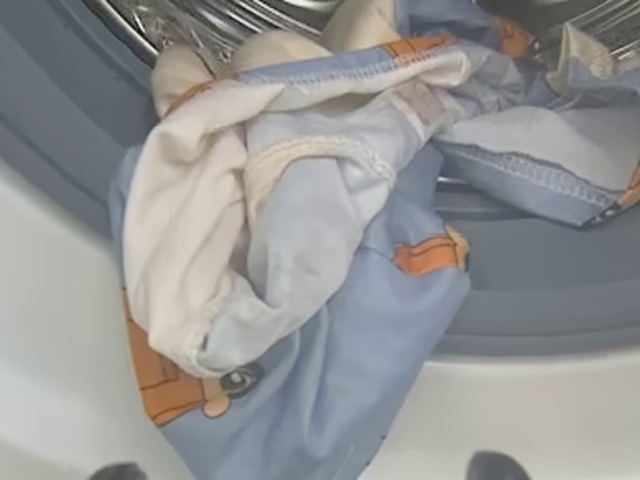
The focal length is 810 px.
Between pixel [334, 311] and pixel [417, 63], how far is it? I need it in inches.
Roughly 3.9 in in a straight line.
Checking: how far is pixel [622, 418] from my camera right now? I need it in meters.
About 0.270 m from the camera.
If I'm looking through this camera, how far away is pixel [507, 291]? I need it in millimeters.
Pixel [507, 291] sits about 242 mm away.
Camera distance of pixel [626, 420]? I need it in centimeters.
About 27.1 cm.
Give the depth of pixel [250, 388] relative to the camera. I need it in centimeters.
Around 21.5 cm.
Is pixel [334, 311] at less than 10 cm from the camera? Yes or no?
no
